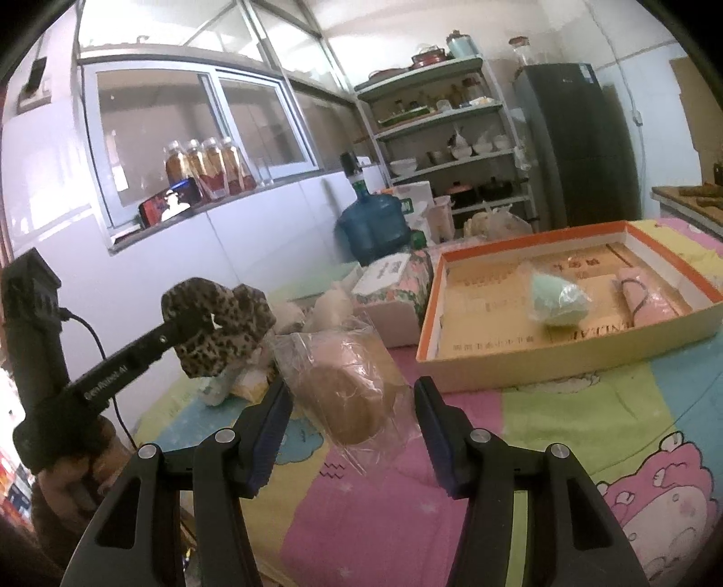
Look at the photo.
Question: Could you check which is nearer to the camera, pixel (x=288, y=539) or pixel (x=517, y=193)?
A. pixel (x=517, y=193)
B. pixel (x=288, y=539)
Answer: B. pixel (x=288, y=539)

Question: Could you check which is nearer to the camera, pixel (x=178, y=241) or pixel (x=468, y=100)?
A. pixel (x=468, y=100)
B. pixel (x=178, y=241)
Answer: B. pixel (x=178, y=241)

Question: Could you check which is nearer to the camera, pixel (x=339, y=427) or pixel (x=453, y=183)?
A. pixel (x=453, y=183)
B. pixel (x=339, y=427)
Answer: B. pixel (x=339, y=427)

